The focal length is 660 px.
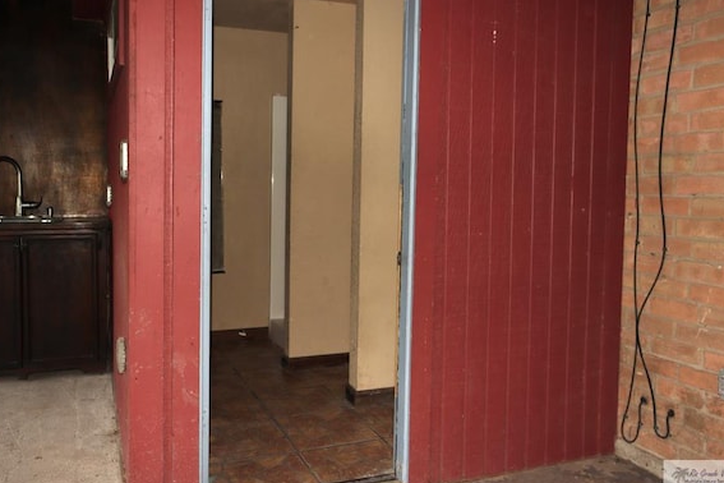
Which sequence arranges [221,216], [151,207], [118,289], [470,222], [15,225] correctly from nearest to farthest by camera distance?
1. [151,207]
2. [470,222]
3. [118,289]
4. [15,225]
5. [221,216]

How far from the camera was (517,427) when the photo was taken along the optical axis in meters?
3.00

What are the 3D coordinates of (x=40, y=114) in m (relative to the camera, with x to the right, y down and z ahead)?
(-2.32, -0.91, 4.66)

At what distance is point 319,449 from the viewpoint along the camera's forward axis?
3319 millimetres

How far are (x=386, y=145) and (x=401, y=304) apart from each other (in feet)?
4.68

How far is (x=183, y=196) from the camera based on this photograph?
95.0 inches

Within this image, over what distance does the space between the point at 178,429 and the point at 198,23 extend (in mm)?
1508

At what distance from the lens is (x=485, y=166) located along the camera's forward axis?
2.87 m

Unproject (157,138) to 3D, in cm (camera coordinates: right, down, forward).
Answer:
(-74, -37, 235)

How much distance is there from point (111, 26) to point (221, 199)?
2.21 metres

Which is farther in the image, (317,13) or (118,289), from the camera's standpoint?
(317,13)

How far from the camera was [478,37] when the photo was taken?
2.80 m

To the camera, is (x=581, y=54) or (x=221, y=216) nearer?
(x=581, y=54)

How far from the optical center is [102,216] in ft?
15.6

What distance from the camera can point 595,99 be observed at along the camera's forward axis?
306 cm

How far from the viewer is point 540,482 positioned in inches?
115

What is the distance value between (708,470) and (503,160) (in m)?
1.55

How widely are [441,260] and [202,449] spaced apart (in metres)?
1.22

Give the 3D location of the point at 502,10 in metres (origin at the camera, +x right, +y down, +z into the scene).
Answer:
(0.61, -1.00, 2.84)

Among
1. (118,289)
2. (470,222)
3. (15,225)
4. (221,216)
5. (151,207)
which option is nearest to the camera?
(151,207)

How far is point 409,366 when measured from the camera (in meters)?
2.78

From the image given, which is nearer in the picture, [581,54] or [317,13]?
[581,54]

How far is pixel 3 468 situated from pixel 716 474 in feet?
10.1
